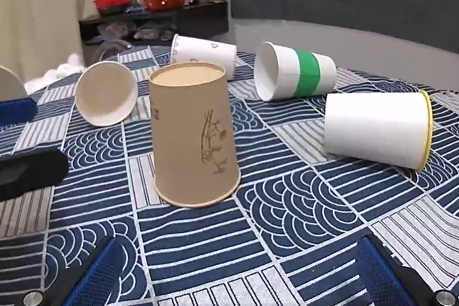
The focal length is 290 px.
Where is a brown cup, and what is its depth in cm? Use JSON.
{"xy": [198, 172], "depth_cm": 19.0}
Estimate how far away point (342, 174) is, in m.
0.23
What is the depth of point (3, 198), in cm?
8.9
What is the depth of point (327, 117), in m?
0.23
